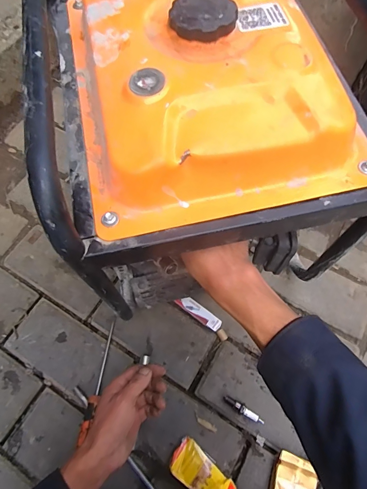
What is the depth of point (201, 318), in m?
0.63
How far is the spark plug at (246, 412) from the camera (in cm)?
57.6
